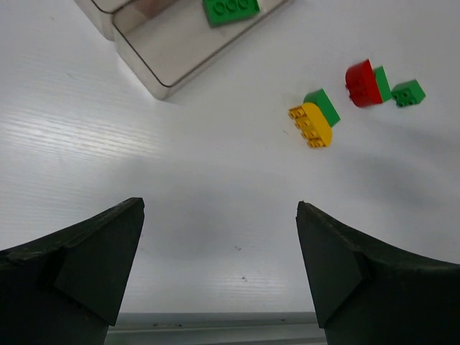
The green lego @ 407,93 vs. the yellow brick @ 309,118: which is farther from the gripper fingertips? the green lego
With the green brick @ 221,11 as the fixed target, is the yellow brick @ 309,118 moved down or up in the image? up
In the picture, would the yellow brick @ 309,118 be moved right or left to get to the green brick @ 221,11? left
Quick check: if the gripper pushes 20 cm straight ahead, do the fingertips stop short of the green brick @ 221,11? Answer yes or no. yes
